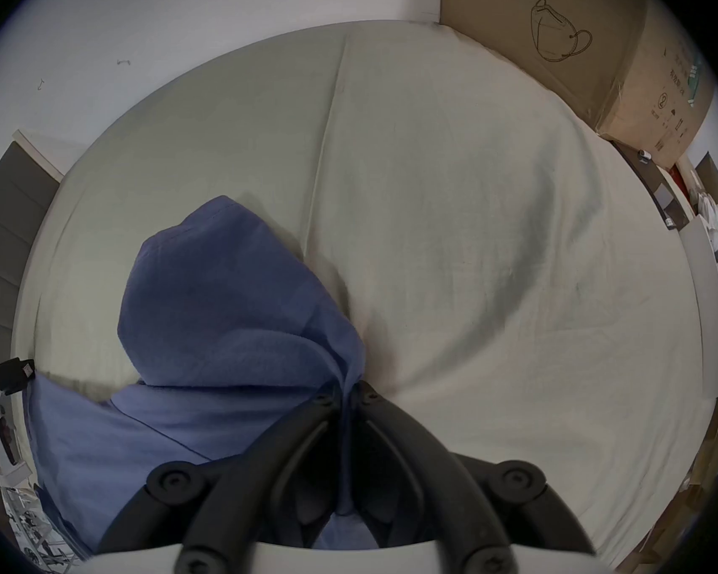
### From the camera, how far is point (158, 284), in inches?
4.7in

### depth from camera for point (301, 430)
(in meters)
0.067m

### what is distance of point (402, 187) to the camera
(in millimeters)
139mm

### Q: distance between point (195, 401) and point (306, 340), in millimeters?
87mm

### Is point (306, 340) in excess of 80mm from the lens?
yes

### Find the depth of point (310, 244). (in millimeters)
129mm

